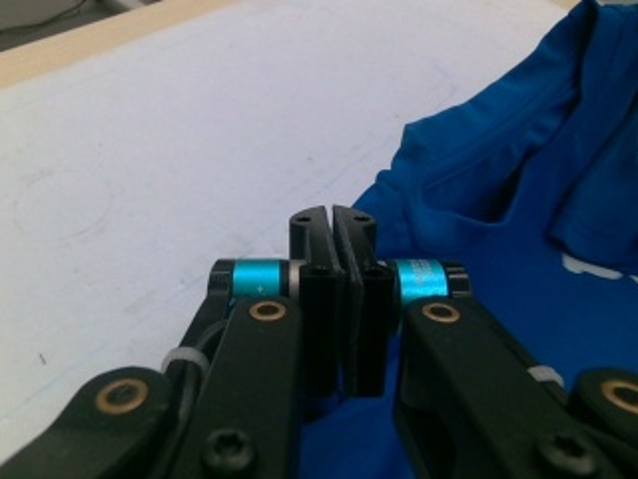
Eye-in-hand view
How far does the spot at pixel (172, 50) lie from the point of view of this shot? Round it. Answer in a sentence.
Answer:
The range from the camera to the spot at pixel (172, 50) is 32 centimetres.
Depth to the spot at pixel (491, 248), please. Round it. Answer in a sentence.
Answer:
The picture puts the spot at pixel (491, 248) at a depth of 22 centimetres.
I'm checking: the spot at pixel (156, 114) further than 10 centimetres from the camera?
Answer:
yep
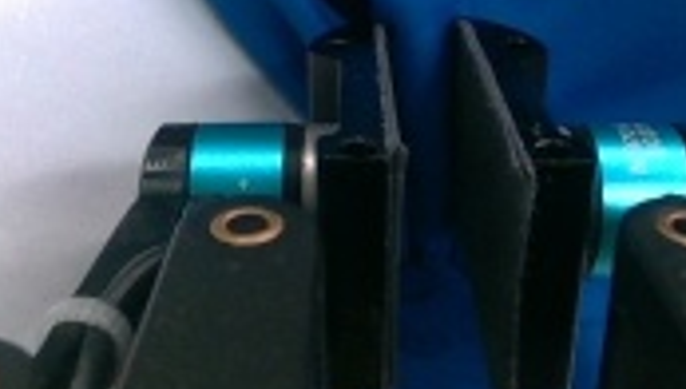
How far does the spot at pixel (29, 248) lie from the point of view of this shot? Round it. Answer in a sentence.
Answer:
The range from the camera to the spot at pixel (29, 248) is 10 centimetres.
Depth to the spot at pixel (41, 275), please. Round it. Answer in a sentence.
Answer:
The picture puts the spot at pixel (41, 275) at a depth of 10 centimetres.
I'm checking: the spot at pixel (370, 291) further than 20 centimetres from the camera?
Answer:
nope
